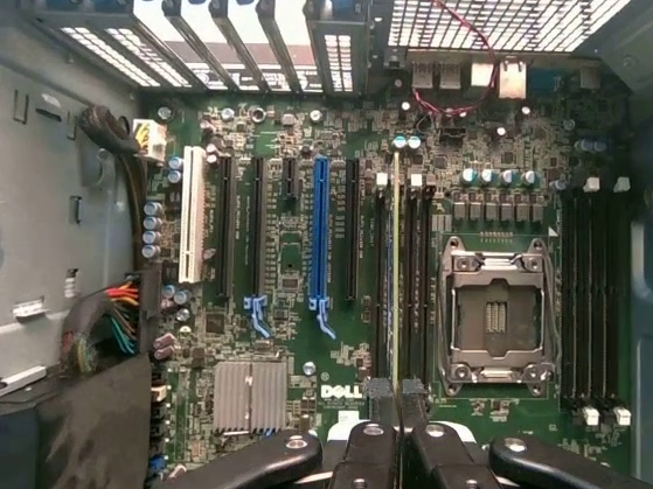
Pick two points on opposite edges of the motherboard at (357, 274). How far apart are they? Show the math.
Real span ≈ 30.3 cm
Edges: (164, 277), (624, 271)
Span in pixels = sqrt((624 - 164)^2 + (277 - 271)^2) = 460 px
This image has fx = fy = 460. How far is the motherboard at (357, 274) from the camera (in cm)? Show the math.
Depth = focal length * real span / span in pixels = 460 * 30.3 / 460 = 30.3 cm
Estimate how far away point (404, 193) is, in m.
0.30
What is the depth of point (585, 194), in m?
0.30
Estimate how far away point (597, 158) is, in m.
0.31
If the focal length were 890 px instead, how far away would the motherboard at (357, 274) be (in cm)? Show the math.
Depth = focal length * real span / span in pixels = 890 * 30.3 / 460 = 58.6 cm
